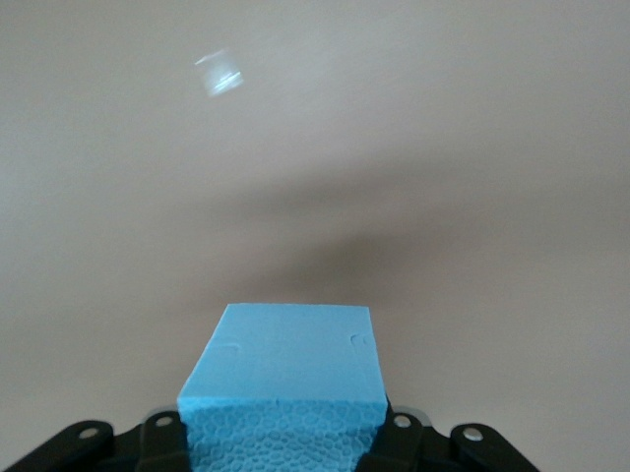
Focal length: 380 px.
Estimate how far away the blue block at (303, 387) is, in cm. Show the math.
Real size ≈ 6.2 cm
Edge pixels: (183, 387), (383, 387)
Size in the image = 383 − 183 = 200 px
Distance = focal length × real size ÷ size in the image = 380 × 6.2 ÷ 200 = 11.8 cm
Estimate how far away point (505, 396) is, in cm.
40.6
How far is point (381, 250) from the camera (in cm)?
35.5
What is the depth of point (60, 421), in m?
0.421
